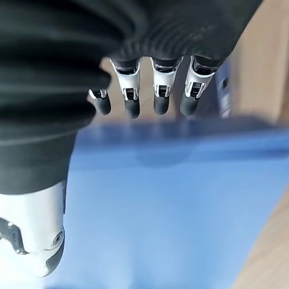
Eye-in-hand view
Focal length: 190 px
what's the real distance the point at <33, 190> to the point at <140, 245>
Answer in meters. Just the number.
0.153
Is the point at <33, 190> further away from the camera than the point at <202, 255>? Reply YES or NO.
NO
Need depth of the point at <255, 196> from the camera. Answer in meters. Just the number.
0.134
